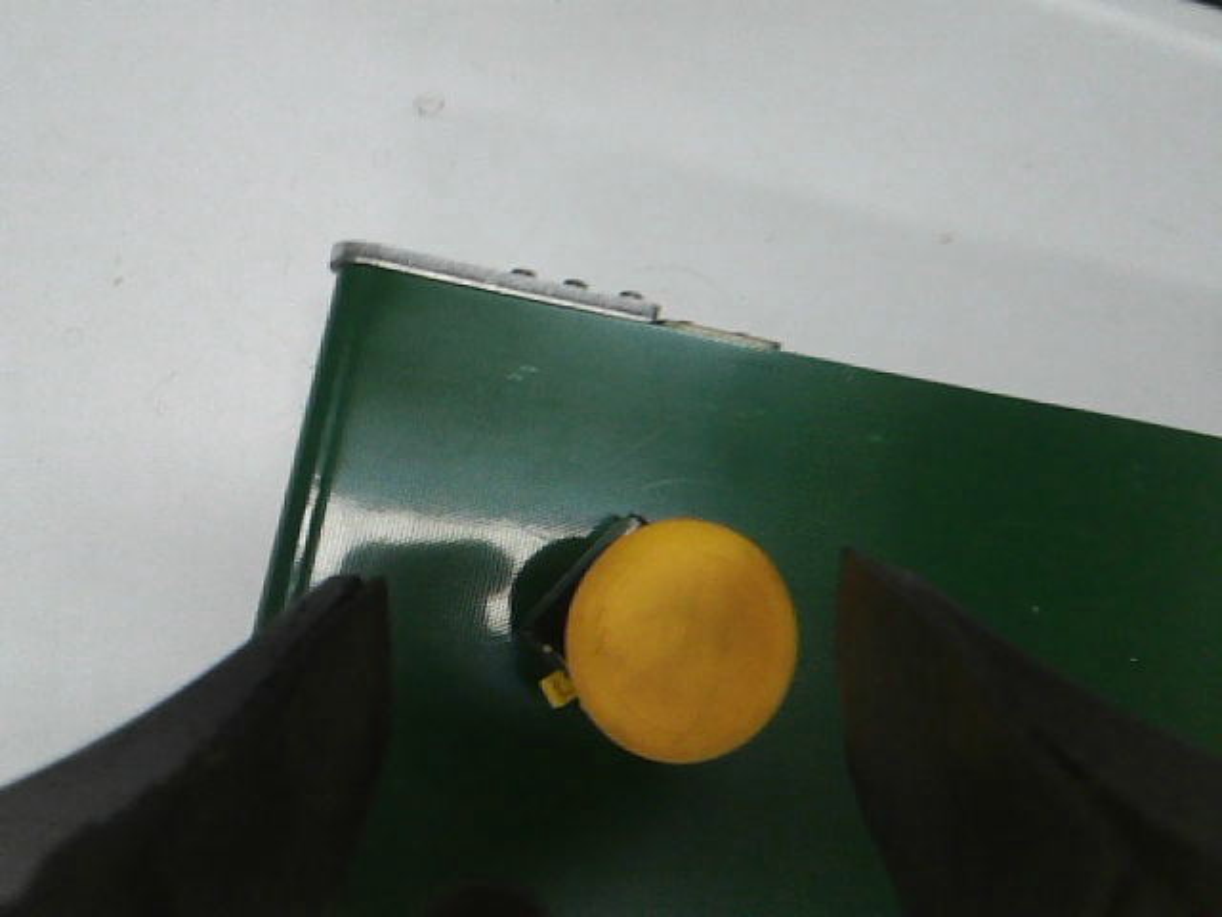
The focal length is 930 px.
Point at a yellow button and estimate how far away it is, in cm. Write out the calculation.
Position in the image: (680, 639)
Edge pixels: (681, 520), (681, 763)
Size in pixels = 763 - 520 = 243 px
Physical size: about 4.2 cm
Depth = focal length * physical size / size in pixels = 930 * 4.2 / 243 = 16.1 cm
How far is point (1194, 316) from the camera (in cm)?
33.7
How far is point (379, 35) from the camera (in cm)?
30.4
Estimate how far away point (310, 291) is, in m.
0.288
